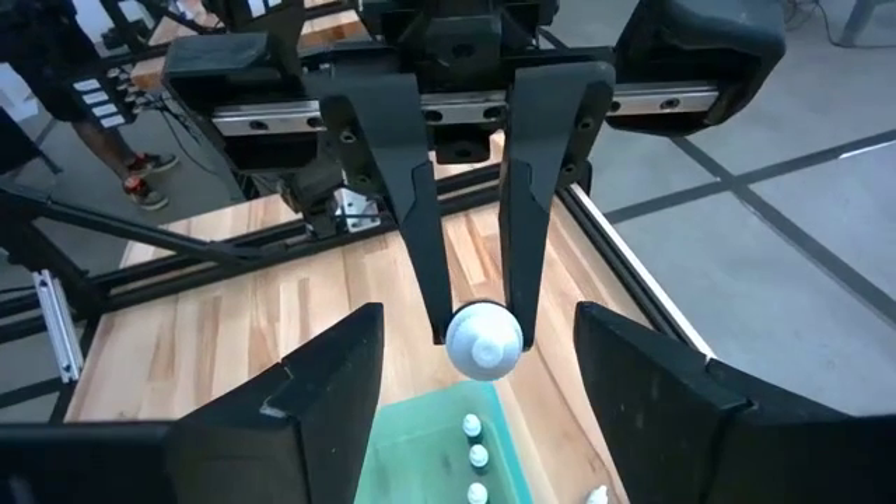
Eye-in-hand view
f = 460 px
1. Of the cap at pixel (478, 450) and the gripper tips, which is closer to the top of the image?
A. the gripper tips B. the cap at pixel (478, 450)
A. the gripper tips
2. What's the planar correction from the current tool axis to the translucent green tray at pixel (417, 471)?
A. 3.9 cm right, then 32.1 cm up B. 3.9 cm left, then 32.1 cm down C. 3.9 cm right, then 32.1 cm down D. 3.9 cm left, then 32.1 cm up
B. 3.9 cm left, then 32.1 cm down
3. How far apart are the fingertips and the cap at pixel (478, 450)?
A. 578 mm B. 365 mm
B. 365 mm
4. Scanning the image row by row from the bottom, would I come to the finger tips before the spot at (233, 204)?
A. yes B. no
A. yes
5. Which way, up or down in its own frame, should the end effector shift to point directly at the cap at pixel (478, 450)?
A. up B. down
B. down
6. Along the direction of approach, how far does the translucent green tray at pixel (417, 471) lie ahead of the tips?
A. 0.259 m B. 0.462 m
A. 0.259 m
